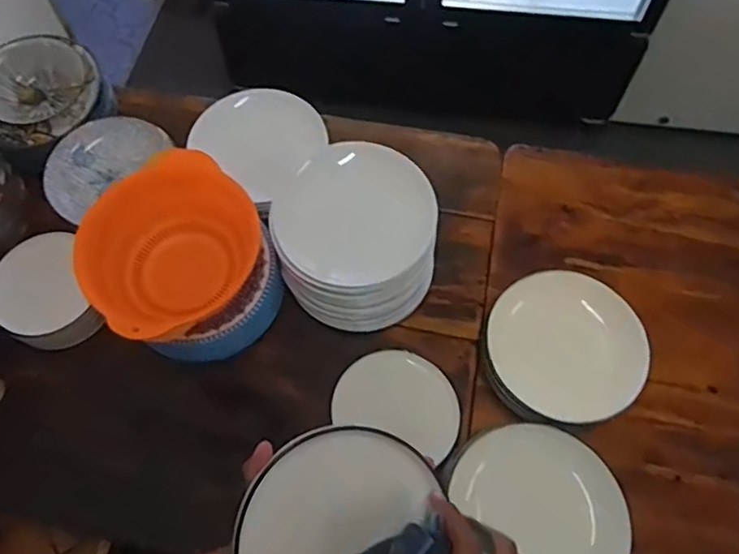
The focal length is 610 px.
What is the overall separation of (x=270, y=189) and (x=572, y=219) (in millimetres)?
467

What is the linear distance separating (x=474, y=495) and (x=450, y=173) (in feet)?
1.715

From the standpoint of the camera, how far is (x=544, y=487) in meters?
0.689

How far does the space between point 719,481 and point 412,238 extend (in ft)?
1.626

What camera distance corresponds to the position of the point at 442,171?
3.324 feet

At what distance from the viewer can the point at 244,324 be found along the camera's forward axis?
32.47 inches

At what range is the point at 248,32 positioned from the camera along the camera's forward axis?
181.9 centimetres

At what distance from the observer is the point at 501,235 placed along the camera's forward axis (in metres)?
0.960

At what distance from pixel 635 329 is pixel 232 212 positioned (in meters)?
0.542

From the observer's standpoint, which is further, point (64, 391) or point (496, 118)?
point (496, 118)

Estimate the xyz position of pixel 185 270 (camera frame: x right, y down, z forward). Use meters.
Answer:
(-0.252, -0.010, 0.821)

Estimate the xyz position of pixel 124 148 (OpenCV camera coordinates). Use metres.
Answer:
(-0.388, -0.204, 0.941)

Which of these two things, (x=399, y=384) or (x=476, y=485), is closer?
(x=476, y=485)

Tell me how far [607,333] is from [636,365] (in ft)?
0.161

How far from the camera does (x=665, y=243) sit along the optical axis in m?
0.947

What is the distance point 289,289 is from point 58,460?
42.1cm

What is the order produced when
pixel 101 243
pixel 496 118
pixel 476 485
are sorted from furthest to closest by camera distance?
1. pixel 496 118
2. pixel 101 243
3. pixel 476 485

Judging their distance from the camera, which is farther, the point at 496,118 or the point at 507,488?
the point at 496,118

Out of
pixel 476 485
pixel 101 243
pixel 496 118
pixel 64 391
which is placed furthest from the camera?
pixel 496 118

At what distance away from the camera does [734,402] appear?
842mm

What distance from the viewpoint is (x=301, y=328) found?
85.0 cm

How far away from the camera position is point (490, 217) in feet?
3.195

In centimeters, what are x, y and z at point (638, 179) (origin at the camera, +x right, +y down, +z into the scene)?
(43.7, -16.1, 102.6)
